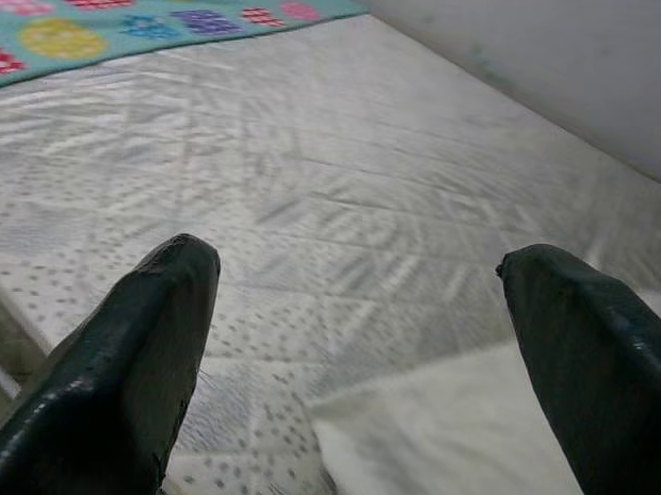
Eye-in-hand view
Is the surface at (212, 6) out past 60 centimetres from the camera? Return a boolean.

True

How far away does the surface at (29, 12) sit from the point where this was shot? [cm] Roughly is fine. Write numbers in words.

Eighty-three centimetres.

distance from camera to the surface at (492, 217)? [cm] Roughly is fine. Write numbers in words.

Eighty-three centimetres.

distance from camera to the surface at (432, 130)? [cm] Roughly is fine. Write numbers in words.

Ninety-nine centimetres.

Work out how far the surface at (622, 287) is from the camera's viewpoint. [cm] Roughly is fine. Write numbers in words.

Seven centimetres.

